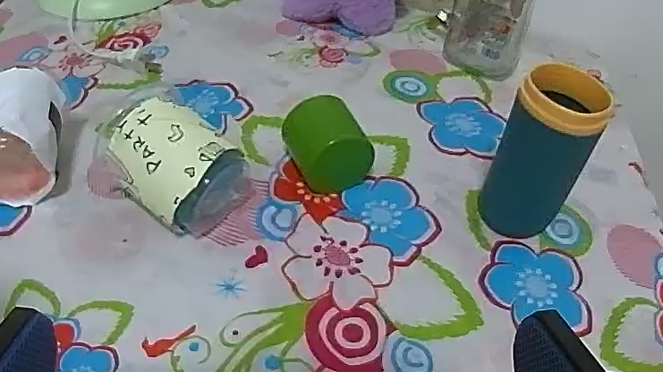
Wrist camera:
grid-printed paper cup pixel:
Not in this picture
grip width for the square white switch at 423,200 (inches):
Not in view
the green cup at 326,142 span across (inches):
1.9
